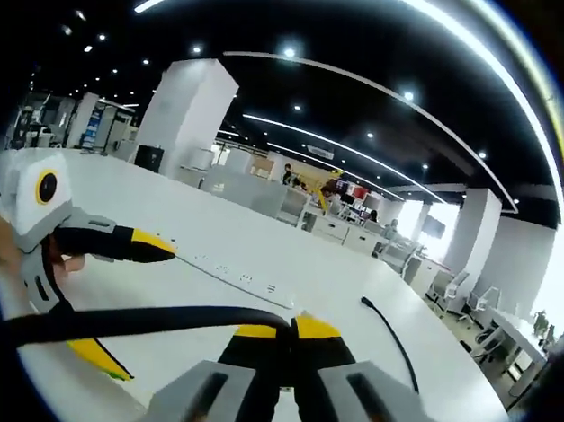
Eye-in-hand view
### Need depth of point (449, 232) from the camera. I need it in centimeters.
Estimated at 410.2 centimeters.

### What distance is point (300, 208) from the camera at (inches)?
Estimated at 86.5 inches.

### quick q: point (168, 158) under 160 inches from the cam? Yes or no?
Yes

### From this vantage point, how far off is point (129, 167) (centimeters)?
Roughly 85.0 centimeters from the viewpoint.

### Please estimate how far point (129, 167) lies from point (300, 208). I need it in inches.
~70.0 inches

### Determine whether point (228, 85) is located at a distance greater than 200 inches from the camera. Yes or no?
No

